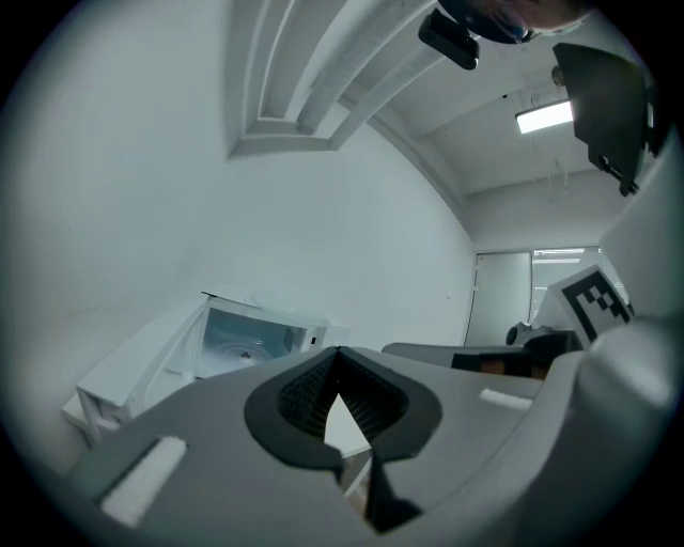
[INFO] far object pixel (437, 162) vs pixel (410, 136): pixel (437, 162)
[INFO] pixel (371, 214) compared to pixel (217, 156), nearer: pixel (217, 156)
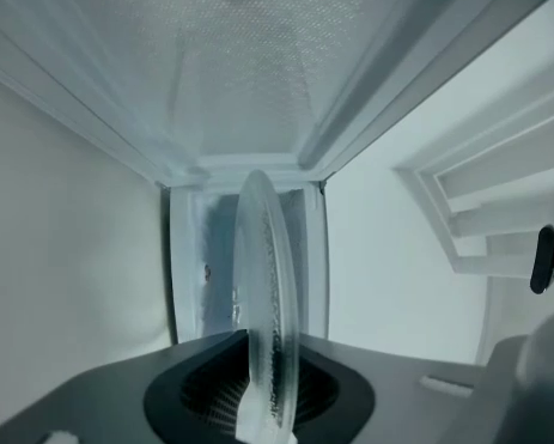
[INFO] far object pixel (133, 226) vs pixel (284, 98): pixel (133, 226)
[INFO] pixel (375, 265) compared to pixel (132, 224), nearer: pixel (132, 224)
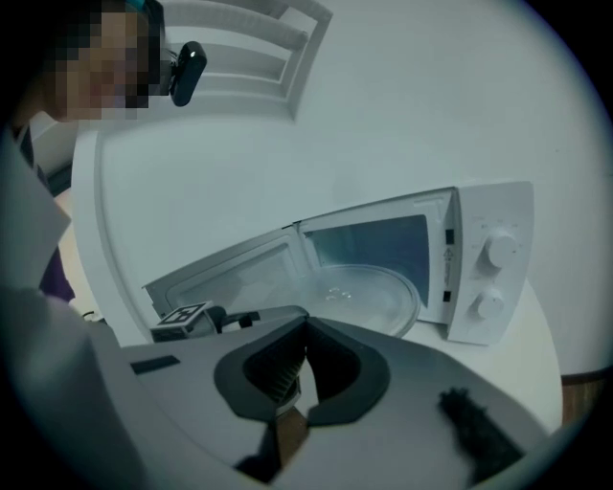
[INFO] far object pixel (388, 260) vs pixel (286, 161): pixel (286, 161)
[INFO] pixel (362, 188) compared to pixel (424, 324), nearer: pixel (424, 324)
